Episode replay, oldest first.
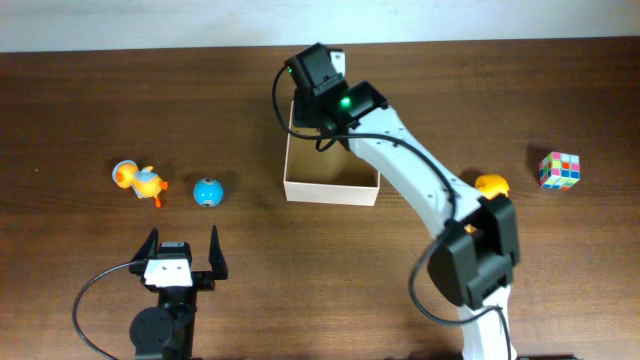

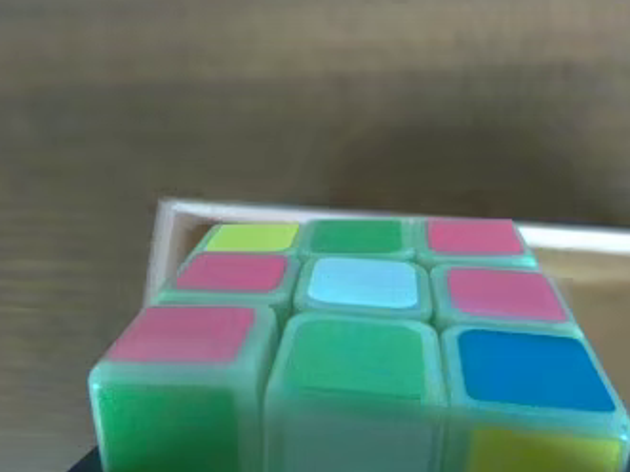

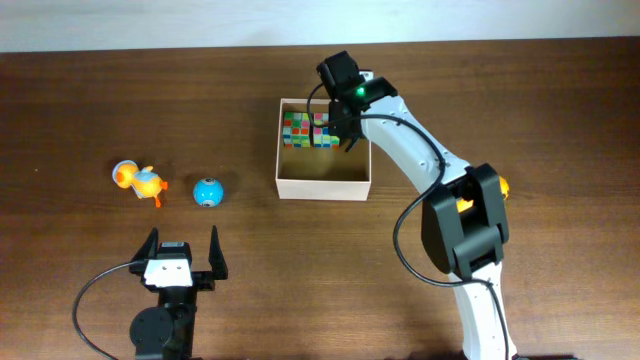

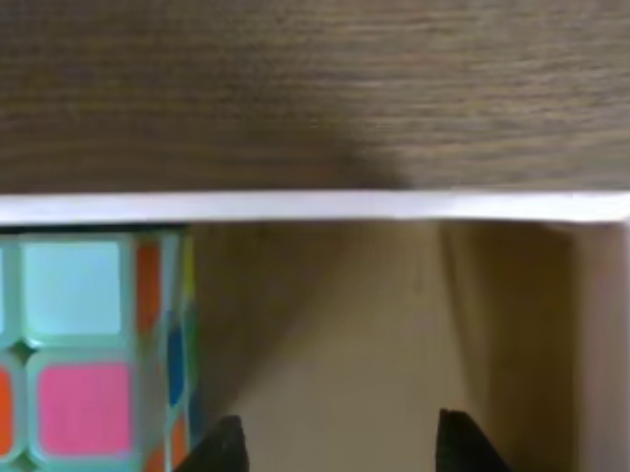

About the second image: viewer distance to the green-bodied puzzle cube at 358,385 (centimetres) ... 7
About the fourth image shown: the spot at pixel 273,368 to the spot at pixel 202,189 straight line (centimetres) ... 5
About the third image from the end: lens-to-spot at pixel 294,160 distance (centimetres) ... 27
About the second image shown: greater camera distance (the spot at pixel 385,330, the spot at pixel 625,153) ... spot at pixel 625,153
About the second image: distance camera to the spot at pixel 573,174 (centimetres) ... 25
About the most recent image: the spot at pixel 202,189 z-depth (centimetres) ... 16
